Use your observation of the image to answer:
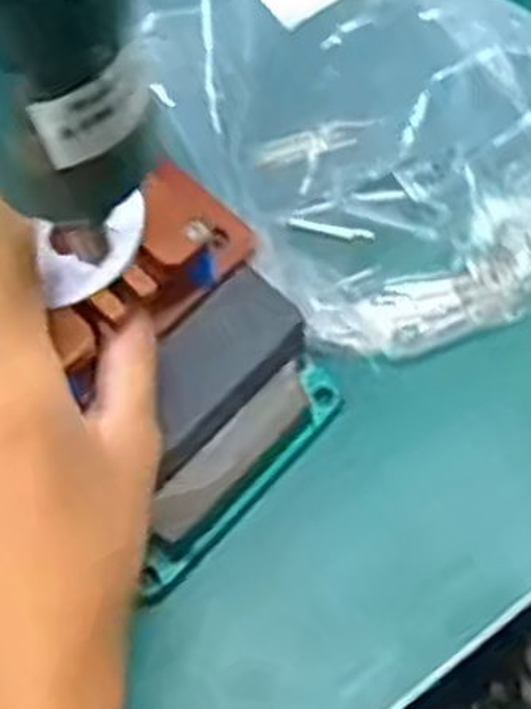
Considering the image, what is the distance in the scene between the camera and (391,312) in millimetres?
445

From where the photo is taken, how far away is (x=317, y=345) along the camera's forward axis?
0.440 metres

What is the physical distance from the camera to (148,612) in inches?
16.15

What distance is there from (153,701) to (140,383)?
122 millimetres

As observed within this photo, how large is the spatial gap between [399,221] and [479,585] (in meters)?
0.149

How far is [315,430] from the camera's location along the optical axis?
0.431 m

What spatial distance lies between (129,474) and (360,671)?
0.413ft

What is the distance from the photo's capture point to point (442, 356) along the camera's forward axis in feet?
1.448

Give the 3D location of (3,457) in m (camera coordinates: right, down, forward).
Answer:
(-0.070, 0.027, 0.308)

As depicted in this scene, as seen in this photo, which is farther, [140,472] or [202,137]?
[202,137]

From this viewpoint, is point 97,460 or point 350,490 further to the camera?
point 350,490

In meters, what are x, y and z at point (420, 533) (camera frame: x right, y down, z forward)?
(0.058, 0.067, 0.425)

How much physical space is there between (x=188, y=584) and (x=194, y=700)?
3.9 cm

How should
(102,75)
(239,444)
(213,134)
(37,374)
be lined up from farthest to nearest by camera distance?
(213,134)
(239,444)
(37,374)
(102,75)

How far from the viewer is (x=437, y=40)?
0.406 m

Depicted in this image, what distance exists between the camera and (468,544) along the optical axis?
424 millimetres

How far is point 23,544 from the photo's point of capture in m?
0.311

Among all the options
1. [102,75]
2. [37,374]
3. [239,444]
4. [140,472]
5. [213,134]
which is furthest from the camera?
[213,134]

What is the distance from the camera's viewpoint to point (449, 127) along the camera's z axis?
18.80 inches

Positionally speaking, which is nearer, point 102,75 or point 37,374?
point 102,75

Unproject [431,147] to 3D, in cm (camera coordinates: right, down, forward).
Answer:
(7.2, -9.0, 47.8)

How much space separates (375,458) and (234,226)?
0.108m

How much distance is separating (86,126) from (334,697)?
0.808ft
